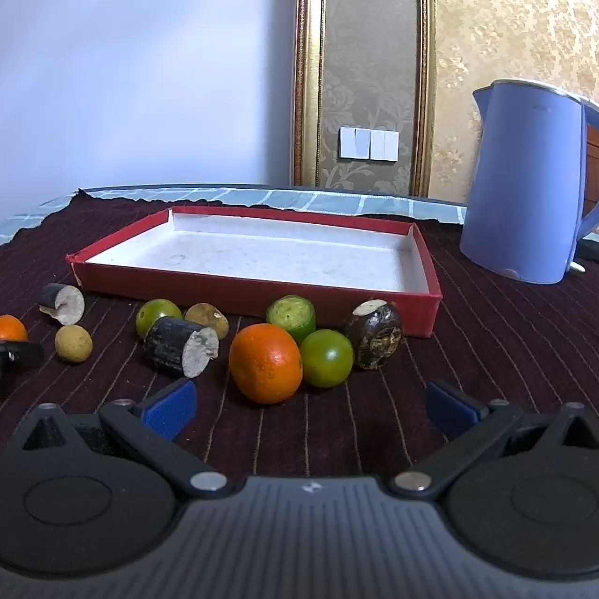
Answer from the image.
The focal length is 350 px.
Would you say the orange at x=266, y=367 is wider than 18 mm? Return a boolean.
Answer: True
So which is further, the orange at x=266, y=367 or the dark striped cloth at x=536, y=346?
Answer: The dark striped cloth
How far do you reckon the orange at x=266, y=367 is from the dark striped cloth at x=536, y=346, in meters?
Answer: Approximately 0.206 m
